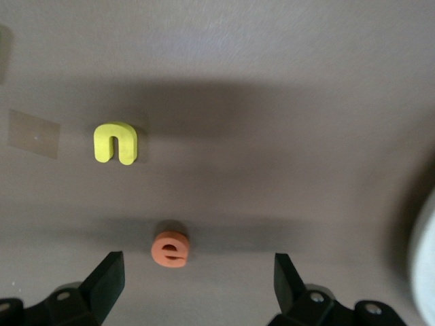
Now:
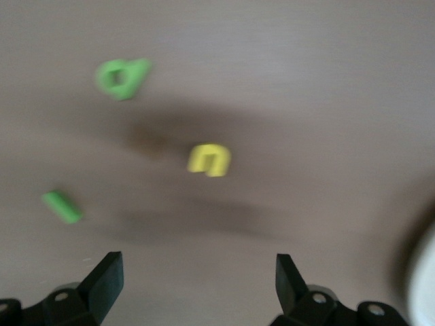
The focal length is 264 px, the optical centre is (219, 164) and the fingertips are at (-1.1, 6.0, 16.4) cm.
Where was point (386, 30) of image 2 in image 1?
out of view
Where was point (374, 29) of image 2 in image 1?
out of view
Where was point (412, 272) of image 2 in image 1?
[413, 255]
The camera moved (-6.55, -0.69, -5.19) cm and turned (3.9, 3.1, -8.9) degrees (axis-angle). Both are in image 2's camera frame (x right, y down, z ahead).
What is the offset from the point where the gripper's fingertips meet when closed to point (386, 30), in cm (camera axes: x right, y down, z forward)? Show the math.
Same point in image 1: out of view, so can't triangulate
Estimated depth: about 18.6 cm
Right of the camera: about 11.9 cm
Down from the camera: about -9.6 cm
Offset = (right, down, depth) - fingertips = (11.9, -9.6, 18.6) - (-1.1, 6.0, 16.4) = (13.0, -15.6, 2.2) cm
Would closing now pinch that exact spot? no
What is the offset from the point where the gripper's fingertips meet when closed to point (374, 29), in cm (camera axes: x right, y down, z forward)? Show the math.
Same point in image 1: out of view, so can't triangulate
Estimated depth: about 18.6 cm
Right of the camera: about 11.1 cm
Down from the camera: about -9.6 cm
Offset = (right, down, depth) - fingertips = (11.1, -9.6, 18.6) - (-1.1, 6.0, 16.4) = (12.2, -15.6, 2.2) cm
Would closing now pinch that exact spot? no
